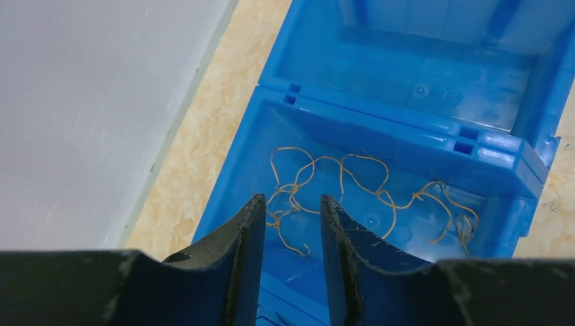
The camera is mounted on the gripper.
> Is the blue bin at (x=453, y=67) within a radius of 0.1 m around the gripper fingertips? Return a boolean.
False
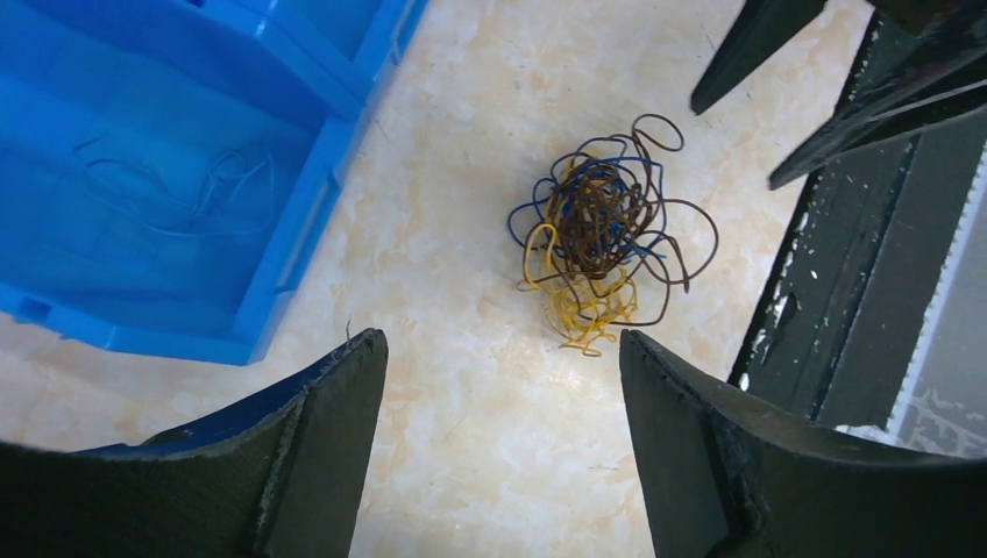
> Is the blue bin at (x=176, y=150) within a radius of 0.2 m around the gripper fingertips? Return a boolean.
False
